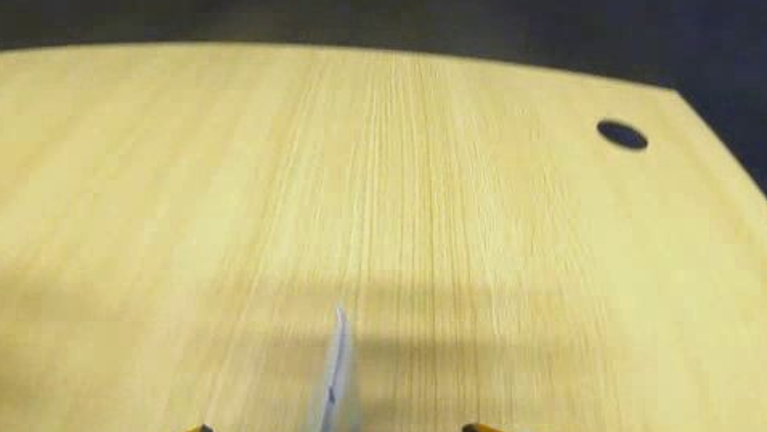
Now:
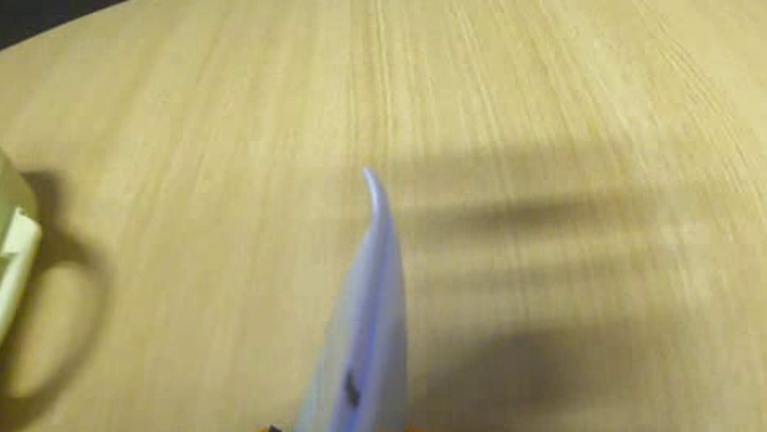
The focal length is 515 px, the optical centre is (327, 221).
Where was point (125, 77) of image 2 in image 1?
[53, 124]
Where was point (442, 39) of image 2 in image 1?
[347, 164]
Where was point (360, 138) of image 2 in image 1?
[238, 245]
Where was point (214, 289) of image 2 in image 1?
[62, 352]
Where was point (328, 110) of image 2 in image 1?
[218, 208]
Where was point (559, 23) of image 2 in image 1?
[463, 169]
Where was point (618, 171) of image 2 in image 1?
[469, 323]
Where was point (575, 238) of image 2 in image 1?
[406, 378]
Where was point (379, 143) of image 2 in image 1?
[254, 254]
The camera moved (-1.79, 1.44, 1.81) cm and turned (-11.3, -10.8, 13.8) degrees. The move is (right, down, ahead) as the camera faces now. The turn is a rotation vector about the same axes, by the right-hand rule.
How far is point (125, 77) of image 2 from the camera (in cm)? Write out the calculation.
Same point in image 1: (53, 124)
Lens distortion: too large to triangulate
Depth ~ 43.1 cm
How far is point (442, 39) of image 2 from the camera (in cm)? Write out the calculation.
Same point in image 1: (347, 164)
Lens distortion: too large to triangulate
Depth ~ 34.2 cm
